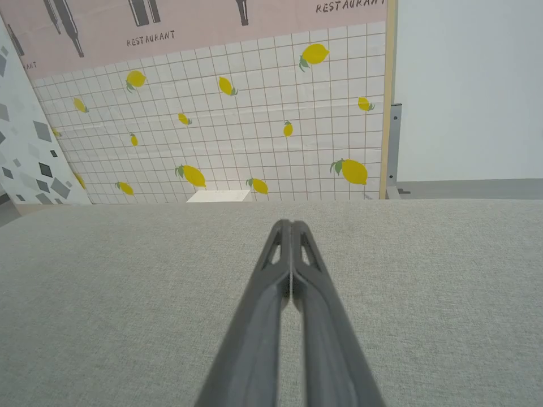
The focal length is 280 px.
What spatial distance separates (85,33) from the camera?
88.2 centimetres

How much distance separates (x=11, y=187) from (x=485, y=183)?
207.3 centimetres

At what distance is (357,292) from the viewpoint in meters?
0.261

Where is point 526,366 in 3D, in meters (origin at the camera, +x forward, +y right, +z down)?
(0.182, 0.178, 0.114)

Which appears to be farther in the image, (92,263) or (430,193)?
(430,193)

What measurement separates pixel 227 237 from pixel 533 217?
389 mm

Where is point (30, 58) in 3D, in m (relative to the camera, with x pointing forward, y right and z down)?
(0.978, -0.852, -0.513)

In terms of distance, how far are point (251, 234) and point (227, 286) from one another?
0.095 m

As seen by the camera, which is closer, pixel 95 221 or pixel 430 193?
pixel 95 221

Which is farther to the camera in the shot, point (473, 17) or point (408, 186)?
point (408, 186)

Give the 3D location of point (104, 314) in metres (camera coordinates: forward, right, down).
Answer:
(0.286, -0.168, 0.112)

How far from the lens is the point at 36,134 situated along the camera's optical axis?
1.145 m

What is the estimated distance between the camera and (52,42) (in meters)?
0.926

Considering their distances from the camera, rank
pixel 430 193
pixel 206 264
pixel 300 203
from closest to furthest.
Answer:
pixel 206 264, pixel 300 203, pixel 430 193

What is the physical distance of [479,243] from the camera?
0.296 meters

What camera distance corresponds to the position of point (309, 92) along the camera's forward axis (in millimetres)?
806

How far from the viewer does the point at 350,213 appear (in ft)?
1.284

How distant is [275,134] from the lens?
89.3 centimetres

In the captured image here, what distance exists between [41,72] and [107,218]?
887 mm

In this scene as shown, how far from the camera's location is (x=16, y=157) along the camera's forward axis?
48.91 inches

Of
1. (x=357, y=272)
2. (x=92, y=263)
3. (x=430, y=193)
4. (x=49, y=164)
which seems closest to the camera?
(x=357, y=272)

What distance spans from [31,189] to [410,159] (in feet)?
5.498

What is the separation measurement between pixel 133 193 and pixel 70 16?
63.5 cm
